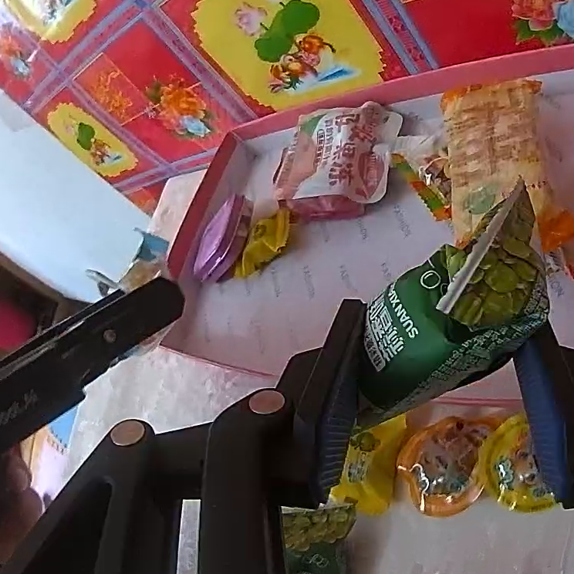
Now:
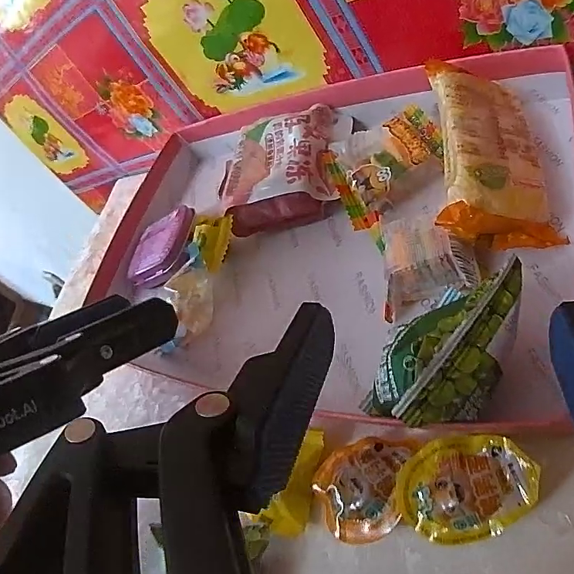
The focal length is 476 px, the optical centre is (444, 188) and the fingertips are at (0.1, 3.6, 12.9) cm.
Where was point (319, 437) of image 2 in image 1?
[401, 419]
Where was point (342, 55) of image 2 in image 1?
[398, 53]
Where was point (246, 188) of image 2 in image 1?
[295, 183]
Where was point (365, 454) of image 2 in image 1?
[448, 433]
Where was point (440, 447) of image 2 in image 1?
[518, 423]
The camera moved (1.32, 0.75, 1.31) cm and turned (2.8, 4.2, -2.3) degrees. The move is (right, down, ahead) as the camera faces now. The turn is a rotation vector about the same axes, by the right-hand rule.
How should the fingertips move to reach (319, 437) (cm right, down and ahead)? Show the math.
In image 1: (401, 419)
Lens distortion: too large to triangulate
Estimated depth ≈ 15.6 cm
Right of the camera ≈ -4.7 cm
Down from the camera ≈ 9.3 cm
From the fingertips = (right, down, depth) - fingertips = (-4.7, 9.3, 15.6) - (0.1, 3.6, 12.9) = (-4.8, 5.7, 2.7) cm
Would closing now pinch that exact spot? no
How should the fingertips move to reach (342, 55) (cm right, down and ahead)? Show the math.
In image 1: (398, 53)
Lens distortion: too large to triangulate
Estimated depth ≈ 24.5 cm
Right of the camera ≈ -5.5 cm
Down from the camera ≈ -7.1 cm
From the fingertips = (right, down, depth) - fingertips = (-5.5, -7.1, 24.5) - (0.1, 3.6, 12.9) = (-5.6, -10.7, 11.6) cm
Would closing now pinch that exact spot? no
